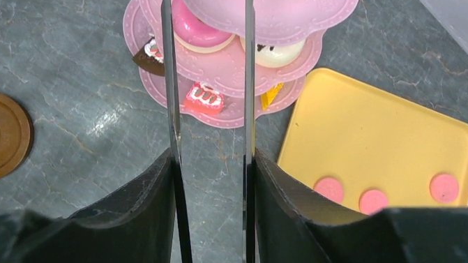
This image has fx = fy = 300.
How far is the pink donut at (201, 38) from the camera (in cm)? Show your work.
Actual size ≈ 5.7 cm
Opposite edges: (172, 14), (221, 49)
Size in pixels = √((221 - 172)² + (49 - 14)²) = 60 px
Distance from the camera = focal length × actual size / size in pixels = 300 × 5.7 / 60 = 28.5 cm
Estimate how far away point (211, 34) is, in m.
0.284
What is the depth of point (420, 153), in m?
0.455
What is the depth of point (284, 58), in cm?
29.6
